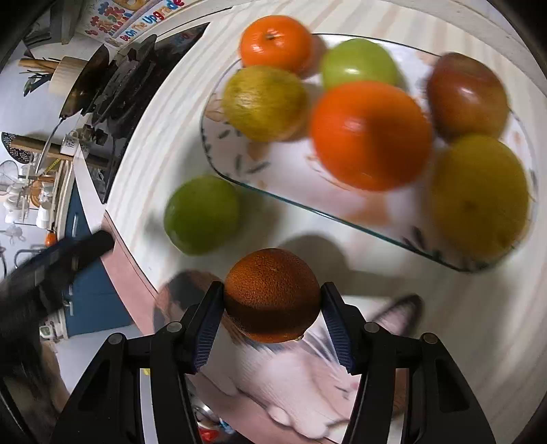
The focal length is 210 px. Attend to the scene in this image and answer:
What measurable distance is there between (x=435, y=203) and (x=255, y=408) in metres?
0.22

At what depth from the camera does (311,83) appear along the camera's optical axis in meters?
0.14

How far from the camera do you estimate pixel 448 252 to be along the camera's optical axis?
83 mm

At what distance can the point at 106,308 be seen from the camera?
108.8 cm

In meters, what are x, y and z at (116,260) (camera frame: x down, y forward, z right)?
(0.044, 0.263, -0.243)

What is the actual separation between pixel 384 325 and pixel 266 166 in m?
0.14

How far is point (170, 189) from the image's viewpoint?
210 millimetres

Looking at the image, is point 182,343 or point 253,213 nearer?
point 182,343

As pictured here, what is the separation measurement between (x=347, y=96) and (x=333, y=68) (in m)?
0.04

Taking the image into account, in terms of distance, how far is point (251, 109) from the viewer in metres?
0.10

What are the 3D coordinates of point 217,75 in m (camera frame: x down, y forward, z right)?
(-0.191, 0.200, -0.066)

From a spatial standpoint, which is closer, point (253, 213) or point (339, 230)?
point (339, 230)

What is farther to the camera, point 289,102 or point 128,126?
point 128,126

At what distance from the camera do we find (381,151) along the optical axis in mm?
74

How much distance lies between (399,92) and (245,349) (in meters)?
0.20

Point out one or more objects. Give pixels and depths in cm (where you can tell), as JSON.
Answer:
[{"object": "tabletop", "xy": [154, 143], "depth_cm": 23.7}, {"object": "red apple", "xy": [468, 96]}, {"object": "green apple", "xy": [359, 63], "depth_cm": 8.2}, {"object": "yellowish fruit", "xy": [265, 102], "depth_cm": 10.2}, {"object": "dark-skinned orange", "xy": [274, 295], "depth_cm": 9.3}, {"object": "glass tray", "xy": [260, 191]}]

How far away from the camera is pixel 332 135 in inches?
3.24

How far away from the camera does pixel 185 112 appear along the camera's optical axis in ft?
0.70
